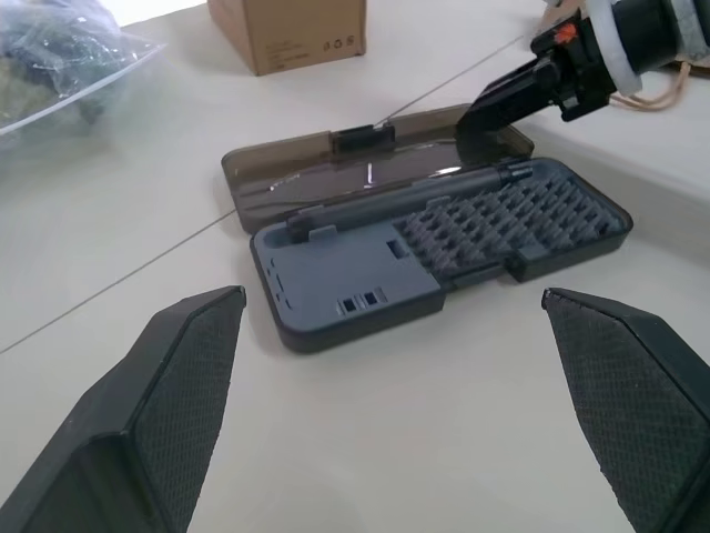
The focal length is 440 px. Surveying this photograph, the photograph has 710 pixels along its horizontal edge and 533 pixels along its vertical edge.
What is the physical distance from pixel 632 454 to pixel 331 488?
0.117m

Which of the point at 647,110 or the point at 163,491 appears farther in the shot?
the point at 647,110

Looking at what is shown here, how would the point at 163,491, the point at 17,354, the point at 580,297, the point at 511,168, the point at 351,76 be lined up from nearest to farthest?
1. the point at 163,491
2. the point at 580,297
3. the point at 17,354
4. the point at 511,168
5. the point at 351,76

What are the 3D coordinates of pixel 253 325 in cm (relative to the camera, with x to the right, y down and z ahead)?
(-5.0, 2.8, 21.8)

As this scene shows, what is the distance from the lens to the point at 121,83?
34.2 centimetres

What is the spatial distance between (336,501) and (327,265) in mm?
108

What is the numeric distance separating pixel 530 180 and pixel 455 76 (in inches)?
7.96

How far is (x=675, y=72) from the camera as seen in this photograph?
41.3 centimetres

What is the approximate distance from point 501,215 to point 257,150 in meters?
0.171

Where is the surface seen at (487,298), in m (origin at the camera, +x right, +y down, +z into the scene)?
(0.068, 0.015, 0.226)

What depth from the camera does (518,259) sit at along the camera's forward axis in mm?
227

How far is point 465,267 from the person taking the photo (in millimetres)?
223

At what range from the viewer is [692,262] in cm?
23.7

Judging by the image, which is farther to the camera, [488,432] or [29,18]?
[29,18]

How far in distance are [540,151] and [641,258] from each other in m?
0.115

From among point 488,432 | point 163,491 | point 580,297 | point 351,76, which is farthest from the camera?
point 351,76

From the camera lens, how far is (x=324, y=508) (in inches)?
6.15

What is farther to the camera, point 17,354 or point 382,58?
point 382,58

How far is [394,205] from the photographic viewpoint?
0.247 metres

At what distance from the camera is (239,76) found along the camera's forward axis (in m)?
0.434

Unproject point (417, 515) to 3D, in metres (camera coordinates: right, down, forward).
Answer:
(0.022, 0.087, 0.153)

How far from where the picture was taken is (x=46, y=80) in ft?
1.007

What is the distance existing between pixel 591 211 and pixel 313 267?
160 millimetres
